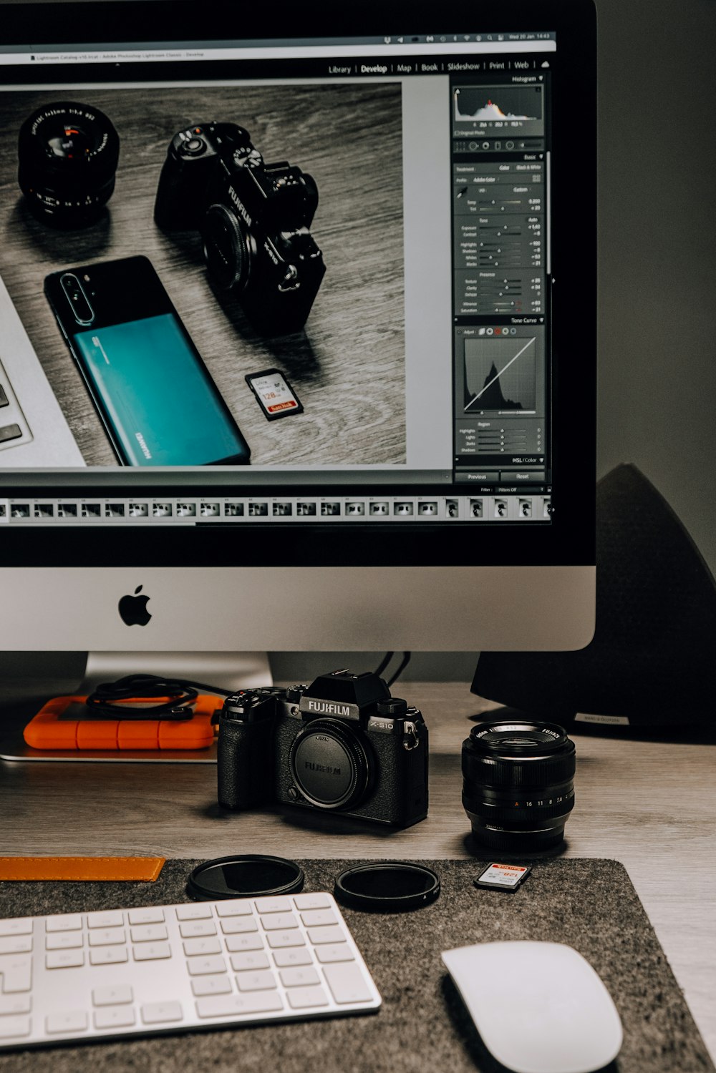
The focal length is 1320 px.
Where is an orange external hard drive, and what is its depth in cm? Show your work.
Pixel: (119, 732)
Edge pixels: (25, 727), (212, 725)
Apparent size = √((212 − 25)² + (727 − 725)²) = 187 px
Physical size ≈ 12.4 cm
Depth = focal length × physical size ÷ apparent size = 1320 × 12.4 ÷ 187 = 87.5 cm
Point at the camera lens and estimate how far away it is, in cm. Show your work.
Pixel: (518, 783)
Edge pixels: (514, 719), (522, 849)
Apparent size = √((522 − 514)² + (849 − 719)²) = 130 px
Physical size ≈ 7.1 cm
Depth = focal length × physical size ÷ apparent size = 1320 × 7.1 ÷ 130 = 72.1 cm
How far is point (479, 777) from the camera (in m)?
0.723
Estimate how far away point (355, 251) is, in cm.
85.3
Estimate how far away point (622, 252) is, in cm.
108.7
